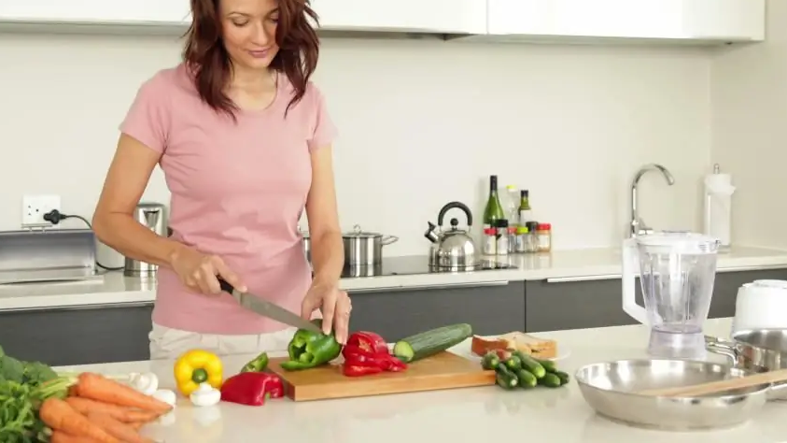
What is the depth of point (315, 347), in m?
1.894
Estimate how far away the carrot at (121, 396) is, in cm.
157.7
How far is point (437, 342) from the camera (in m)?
1.986
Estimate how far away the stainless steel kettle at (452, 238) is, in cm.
366.2
